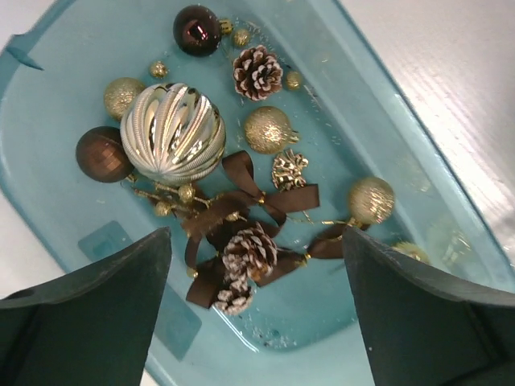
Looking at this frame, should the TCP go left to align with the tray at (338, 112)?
No
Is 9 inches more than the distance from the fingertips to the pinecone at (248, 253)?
Yes
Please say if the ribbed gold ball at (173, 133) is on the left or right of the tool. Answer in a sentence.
The lateral correction needed for the ribbed gold ball at (173, 133) is to the left.
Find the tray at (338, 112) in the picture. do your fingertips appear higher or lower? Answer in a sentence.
In the picture, the fingertips appear lower than the tray at (338, 112).
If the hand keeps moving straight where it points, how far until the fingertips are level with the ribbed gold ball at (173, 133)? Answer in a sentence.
Moving straight along its axis, the tool tip reaches the level of the ribbed gold ball at (173, 133) after 8.8 centimetres.
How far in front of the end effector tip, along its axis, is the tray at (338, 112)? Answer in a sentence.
Projected onto the approach axis, the distance from the fingertips to the tray at (338, 112) comes to 13.7 centimetres.
